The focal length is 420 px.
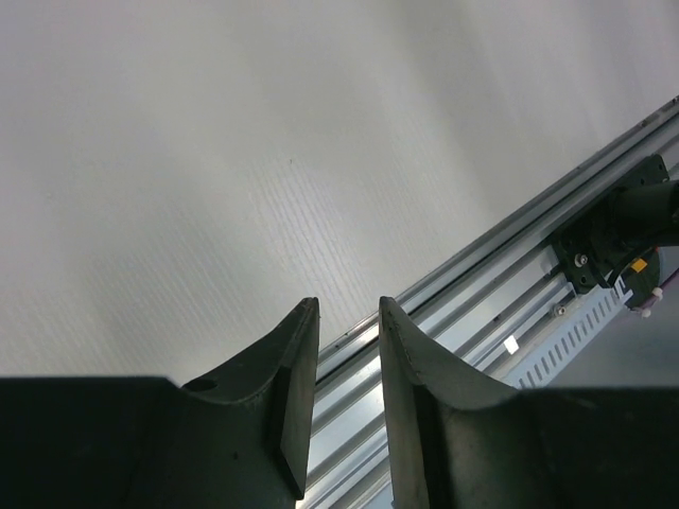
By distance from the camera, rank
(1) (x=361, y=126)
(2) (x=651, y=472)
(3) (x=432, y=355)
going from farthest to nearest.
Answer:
1. (1) (x=361, y=126)
2. (3) (x=432, y=355)
3. (2) (x=651, y=472)

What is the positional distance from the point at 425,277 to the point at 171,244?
0.19 m

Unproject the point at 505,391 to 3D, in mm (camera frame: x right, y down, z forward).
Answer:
(28, 23, 71)

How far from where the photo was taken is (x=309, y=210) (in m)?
0.29

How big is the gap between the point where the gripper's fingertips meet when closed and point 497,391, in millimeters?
83

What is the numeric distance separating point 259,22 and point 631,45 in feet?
1.41

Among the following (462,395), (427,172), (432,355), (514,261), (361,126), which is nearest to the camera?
(462,395)

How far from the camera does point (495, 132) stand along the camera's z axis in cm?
37.1

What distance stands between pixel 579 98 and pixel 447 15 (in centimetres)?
17.5

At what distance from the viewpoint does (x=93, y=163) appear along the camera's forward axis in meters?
0.24

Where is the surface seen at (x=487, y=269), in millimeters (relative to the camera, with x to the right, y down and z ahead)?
(125, 13, 363)

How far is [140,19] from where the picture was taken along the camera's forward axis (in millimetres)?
250

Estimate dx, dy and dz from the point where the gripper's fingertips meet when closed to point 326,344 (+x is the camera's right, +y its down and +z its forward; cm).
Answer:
(-1.4, 4.4, 14.7)

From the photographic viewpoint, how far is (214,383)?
0.07 meters

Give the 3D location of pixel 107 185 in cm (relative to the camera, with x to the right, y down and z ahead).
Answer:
(-13.9, -4.1, 24.0)

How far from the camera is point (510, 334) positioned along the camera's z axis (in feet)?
1.22

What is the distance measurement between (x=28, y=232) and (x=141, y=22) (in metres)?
0.14

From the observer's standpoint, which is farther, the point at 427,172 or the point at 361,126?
the point at 427,172

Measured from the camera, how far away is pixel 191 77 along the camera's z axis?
10.29 inches

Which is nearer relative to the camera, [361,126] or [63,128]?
[63,128]

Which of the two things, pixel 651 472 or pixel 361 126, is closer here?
pixel 651 472

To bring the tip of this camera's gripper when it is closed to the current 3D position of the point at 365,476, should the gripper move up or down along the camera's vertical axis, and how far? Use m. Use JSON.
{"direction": "down", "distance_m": 0.144}

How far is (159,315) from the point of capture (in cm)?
25.1

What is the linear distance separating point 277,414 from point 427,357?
3.7 cm

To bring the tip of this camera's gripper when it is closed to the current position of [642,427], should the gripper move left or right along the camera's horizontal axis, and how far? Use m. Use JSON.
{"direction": "right", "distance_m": 0.022}

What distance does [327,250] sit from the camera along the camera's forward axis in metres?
0.30

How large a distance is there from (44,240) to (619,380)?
1.697 ft
